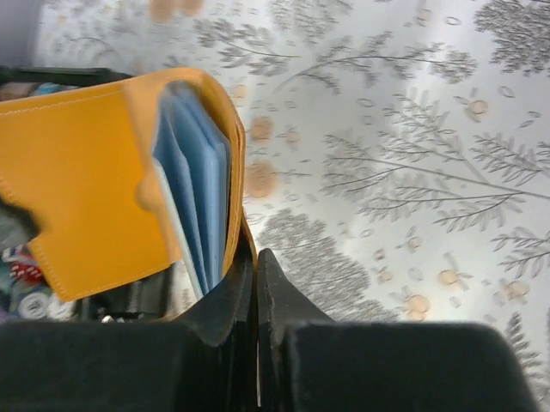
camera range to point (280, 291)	9.5 centimeters
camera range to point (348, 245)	25.1 centimeters
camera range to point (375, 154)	24.1 centimeters
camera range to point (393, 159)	23.4 centimeters
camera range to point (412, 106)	22.8 centimeters
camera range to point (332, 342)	3.2 centimeters
